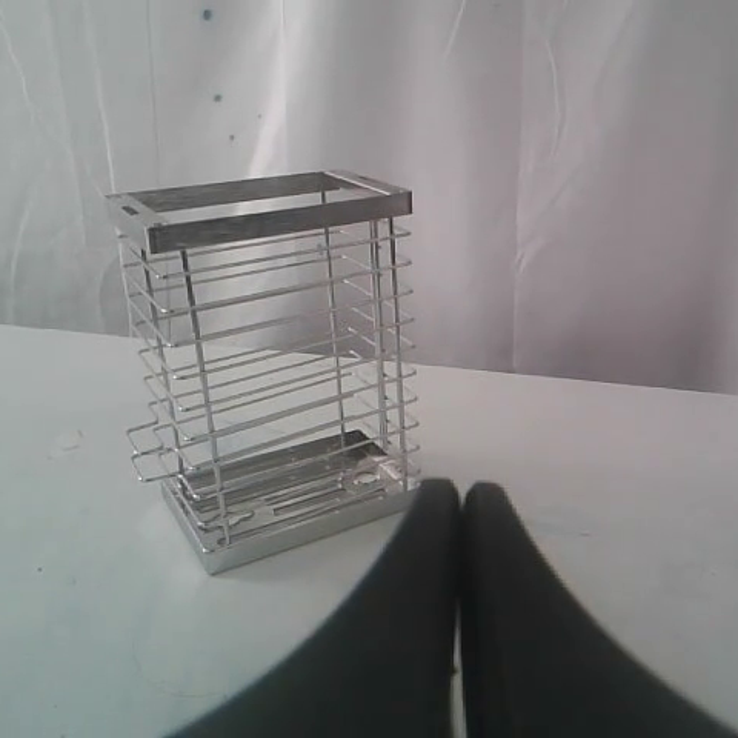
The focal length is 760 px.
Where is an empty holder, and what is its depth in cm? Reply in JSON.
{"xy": [265, 371], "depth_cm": 72.0}
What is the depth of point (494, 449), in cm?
58.3
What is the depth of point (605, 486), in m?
0.535
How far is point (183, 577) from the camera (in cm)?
44.6
